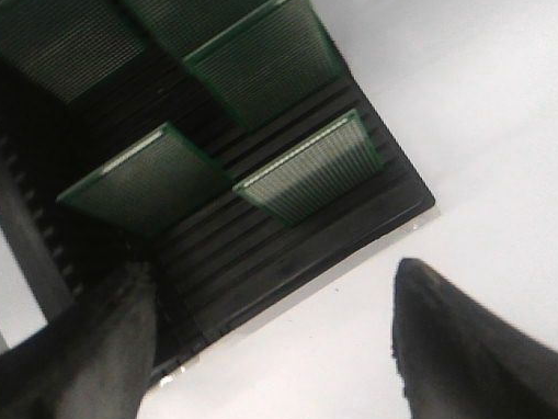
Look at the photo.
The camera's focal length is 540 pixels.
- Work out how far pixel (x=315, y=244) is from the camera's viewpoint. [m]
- approximately 0.29 metres
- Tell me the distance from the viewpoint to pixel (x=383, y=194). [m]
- approximately 0.29 metres
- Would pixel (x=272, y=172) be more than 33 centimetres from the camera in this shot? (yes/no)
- no
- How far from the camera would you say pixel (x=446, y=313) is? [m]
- approximately 0.09 metres
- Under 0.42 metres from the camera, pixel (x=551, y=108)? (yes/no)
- yes
